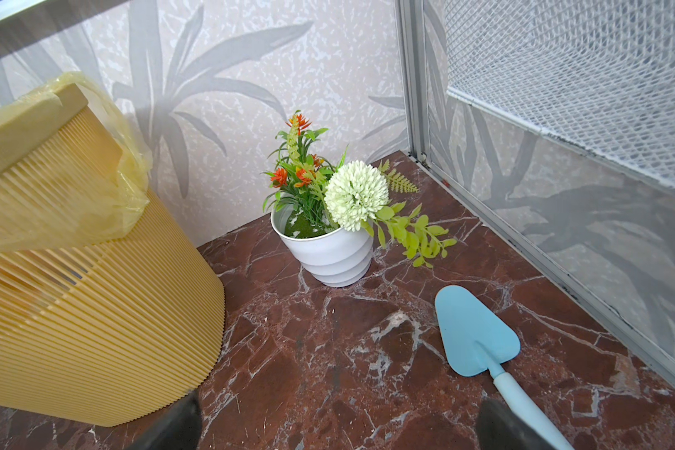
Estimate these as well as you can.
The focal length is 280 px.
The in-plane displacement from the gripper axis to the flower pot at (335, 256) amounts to 4 millimetres to the right and 70 millimetres down.
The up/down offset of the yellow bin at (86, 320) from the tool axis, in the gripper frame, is 72 millimetres down.
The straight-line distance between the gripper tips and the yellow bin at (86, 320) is 261 millimetres.
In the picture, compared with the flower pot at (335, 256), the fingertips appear lower.
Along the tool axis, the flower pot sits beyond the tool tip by 236 millimetres.
